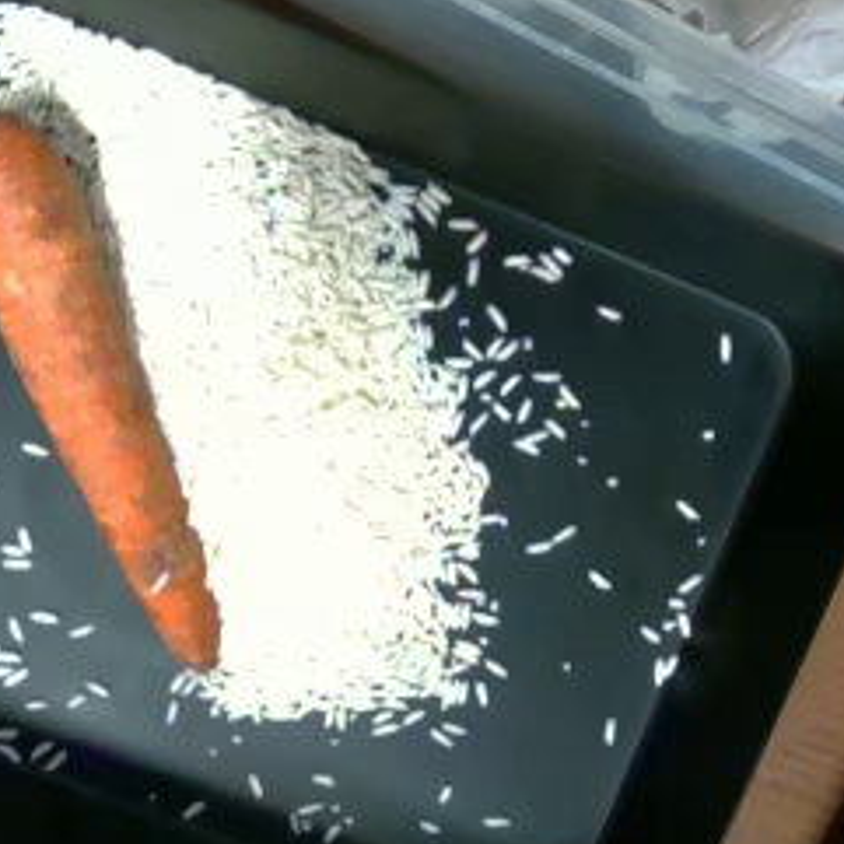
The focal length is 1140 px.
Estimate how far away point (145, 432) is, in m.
0.26
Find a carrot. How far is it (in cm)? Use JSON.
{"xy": [22, 215], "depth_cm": 23.6}
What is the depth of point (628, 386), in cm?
27.5
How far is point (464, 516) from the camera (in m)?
0.28
